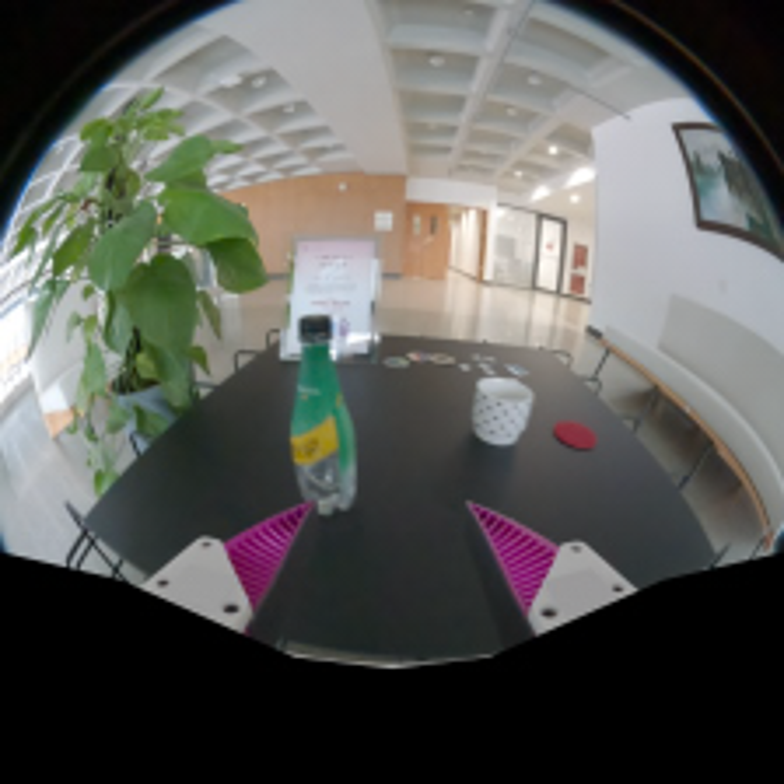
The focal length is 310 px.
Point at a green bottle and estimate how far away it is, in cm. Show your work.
Location: (323, 428)
Edge pixels: (295, 414), (348, 414)
Size in pixels = 348 − 295 = 53 px
Actual size ≈ 4.8 cm
Depth = focal length × actual size / size in pixels = 310 × 4.8 / 53 = 28.1 cm
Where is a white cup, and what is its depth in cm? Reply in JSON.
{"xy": [502, 407], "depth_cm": 42.0}
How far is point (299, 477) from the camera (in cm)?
29.6
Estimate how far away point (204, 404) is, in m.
0.511
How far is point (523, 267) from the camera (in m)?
6.973
